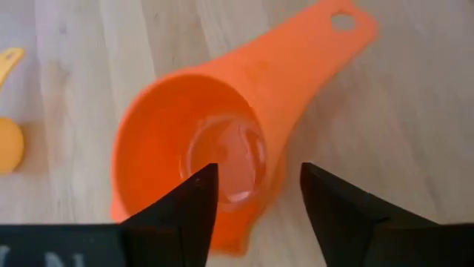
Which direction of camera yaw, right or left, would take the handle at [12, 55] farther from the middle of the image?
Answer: Right
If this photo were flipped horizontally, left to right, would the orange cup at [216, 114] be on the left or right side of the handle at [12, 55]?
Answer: Left
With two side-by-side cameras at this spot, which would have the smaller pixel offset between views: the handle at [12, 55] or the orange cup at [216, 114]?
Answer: The handle
